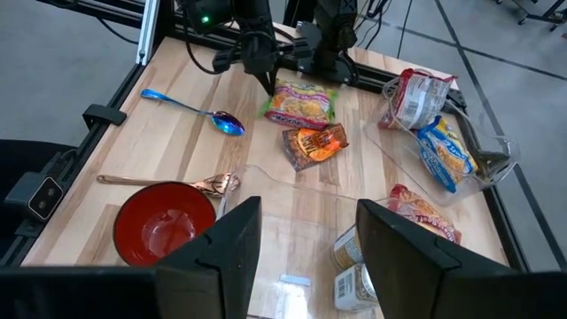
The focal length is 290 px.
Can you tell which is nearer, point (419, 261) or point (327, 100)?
point (419, 261)

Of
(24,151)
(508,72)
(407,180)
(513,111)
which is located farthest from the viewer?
(508,72)

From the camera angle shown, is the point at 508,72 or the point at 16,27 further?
the point at 508,72

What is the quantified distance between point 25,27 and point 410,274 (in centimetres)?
241.6

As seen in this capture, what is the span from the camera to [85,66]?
1.645 meters

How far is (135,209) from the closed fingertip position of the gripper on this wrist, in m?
0.306

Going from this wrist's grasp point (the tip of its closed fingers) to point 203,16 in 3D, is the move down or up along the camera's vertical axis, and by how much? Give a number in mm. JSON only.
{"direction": "up", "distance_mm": 234}

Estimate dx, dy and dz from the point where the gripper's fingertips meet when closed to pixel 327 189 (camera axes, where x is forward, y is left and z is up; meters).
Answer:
(0.398, -0.066, -0.031)

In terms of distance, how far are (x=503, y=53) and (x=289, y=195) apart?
391.5cm

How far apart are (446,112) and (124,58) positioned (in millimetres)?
1805

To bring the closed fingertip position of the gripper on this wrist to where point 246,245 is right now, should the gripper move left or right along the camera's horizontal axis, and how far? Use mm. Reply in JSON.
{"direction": "left", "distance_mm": 21}

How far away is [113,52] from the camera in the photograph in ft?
5.776

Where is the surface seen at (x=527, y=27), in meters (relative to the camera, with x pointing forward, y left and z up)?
(3.871, -3.308, 1.803)

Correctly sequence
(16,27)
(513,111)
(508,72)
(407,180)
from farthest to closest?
1. (508,72)
2. (513,111)
3. (16,27)
4. (407,180)

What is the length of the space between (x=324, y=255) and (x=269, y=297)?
104 millimetres

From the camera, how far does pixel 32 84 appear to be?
58.86 inches

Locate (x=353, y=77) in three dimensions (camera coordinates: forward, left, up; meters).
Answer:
(0.678, -0.164, 0.197)

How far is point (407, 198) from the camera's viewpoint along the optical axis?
0.489 meters

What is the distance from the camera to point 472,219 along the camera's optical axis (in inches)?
21.62

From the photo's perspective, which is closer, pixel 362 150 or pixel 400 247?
pixel 400 247

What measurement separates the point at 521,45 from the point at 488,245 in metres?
4.188

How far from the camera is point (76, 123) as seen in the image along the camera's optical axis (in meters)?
1.423

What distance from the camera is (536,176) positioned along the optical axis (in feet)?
6.975

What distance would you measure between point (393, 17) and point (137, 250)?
349.6 centimetres

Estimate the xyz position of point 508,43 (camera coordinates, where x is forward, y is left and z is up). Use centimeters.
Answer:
(342.4, -270.8, 140.6)

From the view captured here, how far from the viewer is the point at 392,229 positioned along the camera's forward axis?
0.078m

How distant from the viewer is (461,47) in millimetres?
3050
